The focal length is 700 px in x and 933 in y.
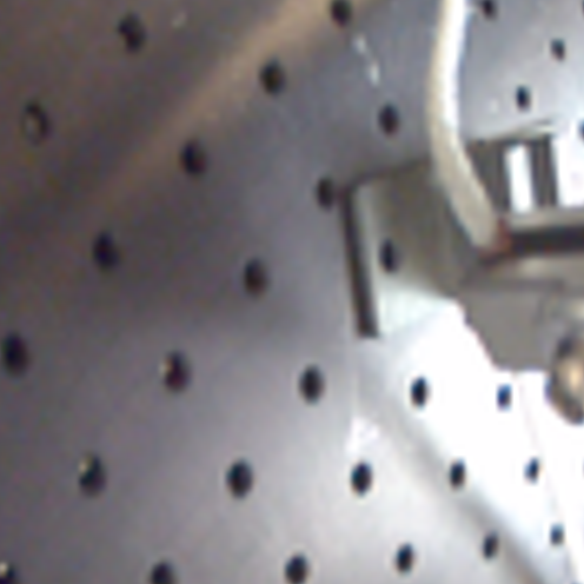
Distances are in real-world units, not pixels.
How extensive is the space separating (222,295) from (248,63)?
40 millimetres

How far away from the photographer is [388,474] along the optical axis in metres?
0.178

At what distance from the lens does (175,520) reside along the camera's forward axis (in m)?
0.148

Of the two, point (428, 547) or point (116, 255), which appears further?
point (428, 547)

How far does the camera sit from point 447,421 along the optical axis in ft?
0.619

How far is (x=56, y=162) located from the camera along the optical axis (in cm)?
13.2

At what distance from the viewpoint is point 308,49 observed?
6.37 inches

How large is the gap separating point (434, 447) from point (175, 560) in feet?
0.249

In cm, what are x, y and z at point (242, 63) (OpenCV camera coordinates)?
(-1.1, -3.8, 15.3)

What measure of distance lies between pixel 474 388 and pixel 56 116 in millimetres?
126

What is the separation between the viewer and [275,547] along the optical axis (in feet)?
0.528

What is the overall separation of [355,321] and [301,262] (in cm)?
1.9

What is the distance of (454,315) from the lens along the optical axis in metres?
0.188

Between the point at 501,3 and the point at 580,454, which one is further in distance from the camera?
the point at 580,454

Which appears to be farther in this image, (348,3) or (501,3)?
(501,3)

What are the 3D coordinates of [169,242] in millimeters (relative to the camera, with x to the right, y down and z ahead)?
(-26, -8, 145)

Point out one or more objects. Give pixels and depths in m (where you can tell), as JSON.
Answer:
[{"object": "cable", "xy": [441, 29]}, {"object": "bracket", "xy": [408, 242], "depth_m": 0.175}]

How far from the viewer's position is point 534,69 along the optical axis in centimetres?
20.5
